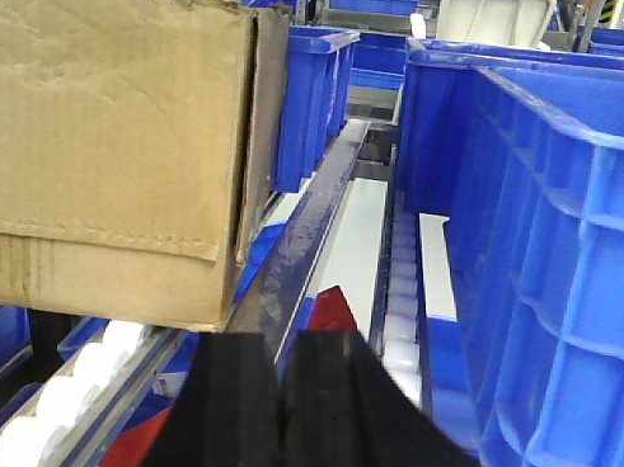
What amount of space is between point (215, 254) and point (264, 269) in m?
0.089

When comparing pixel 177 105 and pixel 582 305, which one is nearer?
pixel 582 305

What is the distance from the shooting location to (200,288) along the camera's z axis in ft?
1.239

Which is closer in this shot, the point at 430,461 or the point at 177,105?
the point at 430,461

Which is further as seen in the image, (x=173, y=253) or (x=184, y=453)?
(x=173, y=253)

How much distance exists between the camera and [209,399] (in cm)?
9.2

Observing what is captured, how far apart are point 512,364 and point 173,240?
192 millimetres

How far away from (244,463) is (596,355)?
20.9 cm

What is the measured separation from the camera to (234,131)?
0.340m

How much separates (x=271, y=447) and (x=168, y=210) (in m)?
0.286

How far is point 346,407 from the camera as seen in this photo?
0.302 ft

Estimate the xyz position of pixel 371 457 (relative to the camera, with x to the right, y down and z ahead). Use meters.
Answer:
(0.007, 0.027, 0.079)

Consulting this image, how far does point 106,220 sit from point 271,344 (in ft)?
0.393

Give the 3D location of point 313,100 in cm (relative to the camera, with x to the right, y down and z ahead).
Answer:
(0.1, -14.4, 67.0)

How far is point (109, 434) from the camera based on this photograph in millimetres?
334

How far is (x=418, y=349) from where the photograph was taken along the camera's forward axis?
42.6 cm

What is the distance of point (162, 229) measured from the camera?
359 millimetres

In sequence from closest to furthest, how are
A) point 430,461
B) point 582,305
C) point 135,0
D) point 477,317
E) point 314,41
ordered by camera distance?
point 430,461
point 582,305
point 135,0
point 477,317
point 314,41

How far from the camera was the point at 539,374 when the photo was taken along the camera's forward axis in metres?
0.269

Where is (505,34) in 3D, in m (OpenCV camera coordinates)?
(0.634, -0.657, 2.085)

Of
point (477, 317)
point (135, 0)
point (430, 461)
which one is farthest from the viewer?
point (477, 317)

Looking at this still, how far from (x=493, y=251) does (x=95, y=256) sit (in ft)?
0.771

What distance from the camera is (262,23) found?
34.8cm
